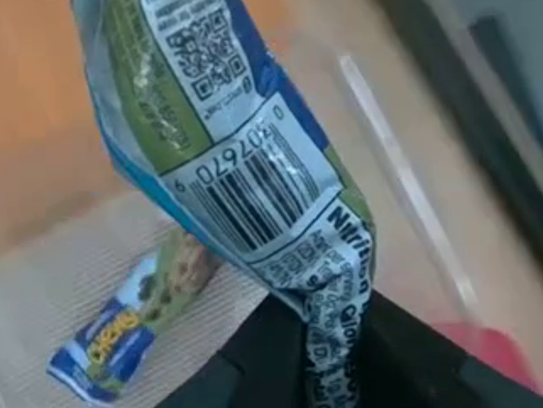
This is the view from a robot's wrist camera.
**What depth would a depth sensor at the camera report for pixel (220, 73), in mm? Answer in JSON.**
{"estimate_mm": 85}

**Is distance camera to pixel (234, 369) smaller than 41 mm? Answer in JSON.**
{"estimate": false}

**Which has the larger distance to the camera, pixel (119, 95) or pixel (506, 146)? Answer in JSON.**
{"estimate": "pixel (506, 146)"}

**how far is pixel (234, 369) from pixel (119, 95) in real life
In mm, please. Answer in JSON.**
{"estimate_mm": 46}

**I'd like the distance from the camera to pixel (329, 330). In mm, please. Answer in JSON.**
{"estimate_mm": 89}

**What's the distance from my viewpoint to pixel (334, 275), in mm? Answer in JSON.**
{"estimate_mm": 89}

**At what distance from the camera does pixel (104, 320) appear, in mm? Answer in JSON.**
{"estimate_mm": 257}

